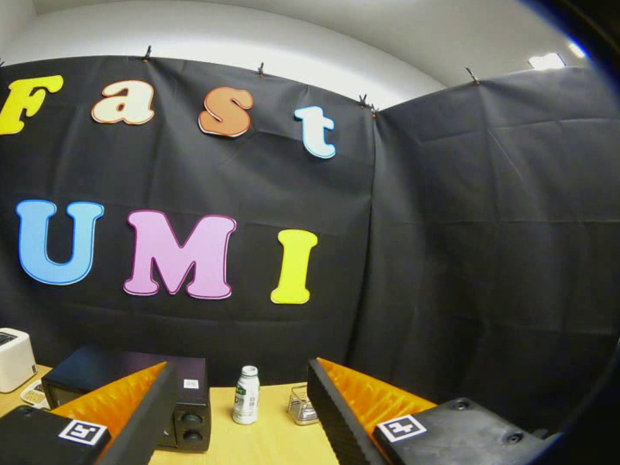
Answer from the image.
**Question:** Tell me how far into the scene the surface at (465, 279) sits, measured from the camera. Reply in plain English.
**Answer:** Roughly 926 millimeters.

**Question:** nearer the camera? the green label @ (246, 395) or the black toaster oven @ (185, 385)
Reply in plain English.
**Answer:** The black toaster oven is in front.

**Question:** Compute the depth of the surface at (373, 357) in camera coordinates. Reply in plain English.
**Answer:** Maybe 1120 millimeters.

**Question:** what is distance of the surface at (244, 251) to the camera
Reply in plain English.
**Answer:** Around 987 millimeters.

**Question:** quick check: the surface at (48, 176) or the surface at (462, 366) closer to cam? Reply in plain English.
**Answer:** The surface at (48, 176).

